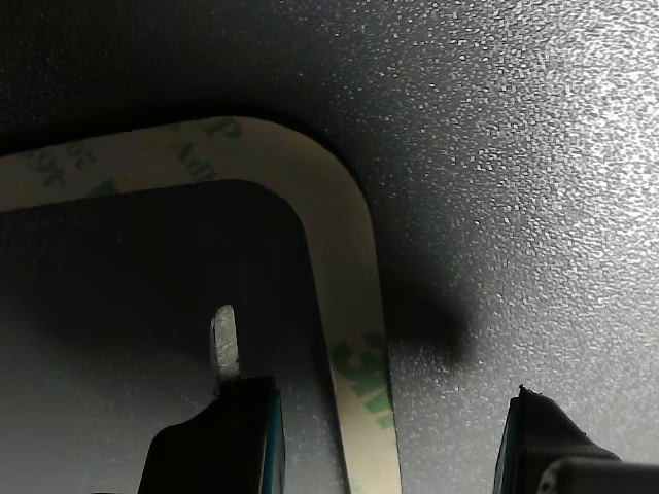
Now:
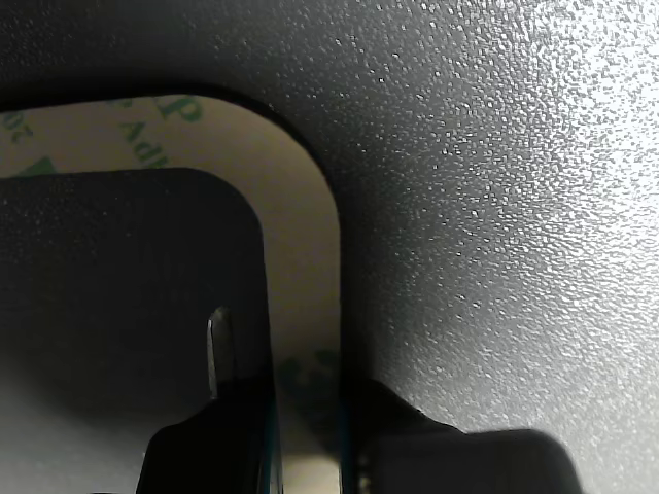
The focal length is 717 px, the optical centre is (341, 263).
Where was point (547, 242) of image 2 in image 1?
[571, 245]
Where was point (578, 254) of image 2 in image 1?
[599, 256]
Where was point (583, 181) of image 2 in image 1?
[600, 191]
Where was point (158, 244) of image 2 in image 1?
[232, 251]
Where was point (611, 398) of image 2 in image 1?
[634, 389]
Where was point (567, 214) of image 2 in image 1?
[588, 221]
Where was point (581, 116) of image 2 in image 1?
[594, 134]
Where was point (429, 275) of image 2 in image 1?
[470, 276]
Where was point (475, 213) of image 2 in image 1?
[507, 221]
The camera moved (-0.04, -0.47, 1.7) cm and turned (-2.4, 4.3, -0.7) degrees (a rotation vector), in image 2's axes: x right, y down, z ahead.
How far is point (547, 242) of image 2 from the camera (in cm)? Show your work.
Match in image 1: (571, 245)
Lens distortion: too large to triangulate
Estimated depth: about 11.1 cm
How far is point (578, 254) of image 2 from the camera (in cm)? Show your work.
Match in image 1: (599, 256)
Lens distortion: too large to triangulate
Estimated depth: about 11.3 cm
